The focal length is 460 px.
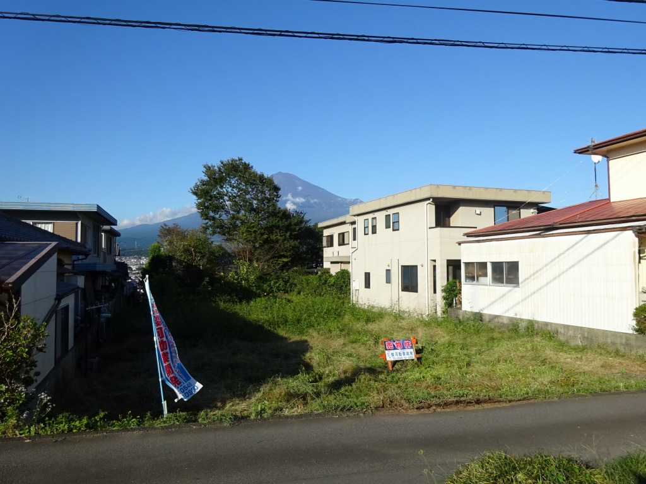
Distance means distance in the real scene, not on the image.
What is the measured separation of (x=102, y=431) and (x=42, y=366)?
220cm

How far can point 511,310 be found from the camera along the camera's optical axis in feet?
44.3

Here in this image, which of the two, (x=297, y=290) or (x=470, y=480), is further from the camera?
(x=297, y=290)

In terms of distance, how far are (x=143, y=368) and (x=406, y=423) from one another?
694cm

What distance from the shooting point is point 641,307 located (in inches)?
375

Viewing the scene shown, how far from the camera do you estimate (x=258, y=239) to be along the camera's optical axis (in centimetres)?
3178

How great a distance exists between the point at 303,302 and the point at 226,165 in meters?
18.9

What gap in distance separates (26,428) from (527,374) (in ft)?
25.2

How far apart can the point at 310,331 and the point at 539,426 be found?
9972mm

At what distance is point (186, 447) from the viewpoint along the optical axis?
454 centimetres

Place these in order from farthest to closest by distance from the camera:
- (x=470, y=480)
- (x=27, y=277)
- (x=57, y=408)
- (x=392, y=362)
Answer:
(x=392, y=362)
(x=57, y=408)
(x=27, y=277)
(x=470, y=480)

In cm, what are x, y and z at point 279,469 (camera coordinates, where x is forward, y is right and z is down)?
(412, -39, 205)

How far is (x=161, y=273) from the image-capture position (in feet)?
82.8

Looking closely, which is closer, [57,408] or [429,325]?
[57,408]

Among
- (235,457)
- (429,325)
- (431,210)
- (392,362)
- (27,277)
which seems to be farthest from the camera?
(431,210)

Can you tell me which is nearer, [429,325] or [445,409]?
[445,409]

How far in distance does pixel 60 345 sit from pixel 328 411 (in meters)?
5.22

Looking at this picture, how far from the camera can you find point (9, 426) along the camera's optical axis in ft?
14.9

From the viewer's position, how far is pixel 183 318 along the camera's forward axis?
1594 centimetres

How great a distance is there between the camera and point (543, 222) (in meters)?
13.4

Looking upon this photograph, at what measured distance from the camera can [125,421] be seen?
204 inches

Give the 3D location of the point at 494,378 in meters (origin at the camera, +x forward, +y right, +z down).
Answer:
(8.12, 3.05, 2.43)

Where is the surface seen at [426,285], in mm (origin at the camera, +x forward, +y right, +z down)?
(17750, 4028, 1702)
